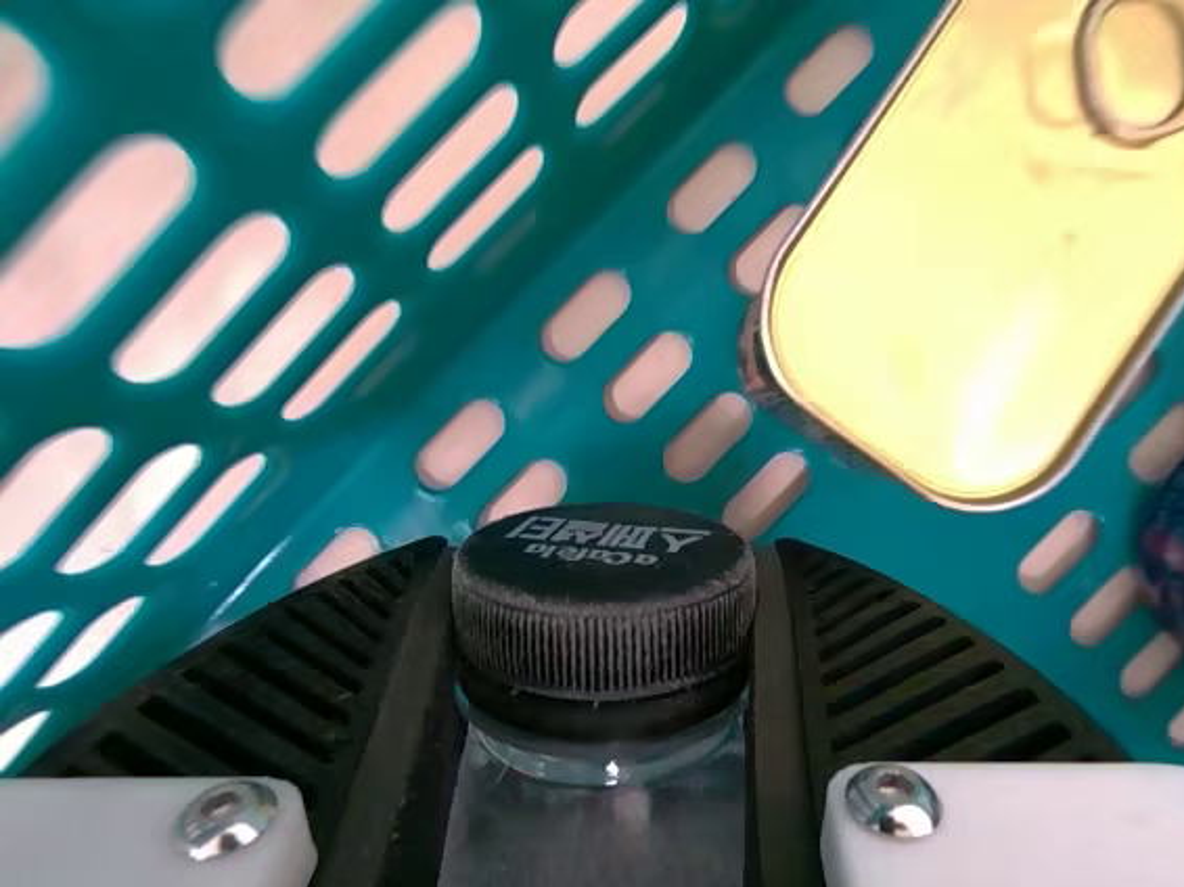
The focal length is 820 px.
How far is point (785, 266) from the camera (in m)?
0.123
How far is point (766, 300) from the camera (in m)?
0.122
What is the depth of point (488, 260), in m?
0.145
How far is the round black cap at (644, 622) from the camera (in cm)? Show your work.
Actual size ≈ 3.8 cm
Opposite edges: (454, 622), (752, 622)
Size in pixels = 752 − 454 = 298 px
Distance = focal length × actual size / size in pixels = 820 × 3.8 / 298 = 10.5 cm
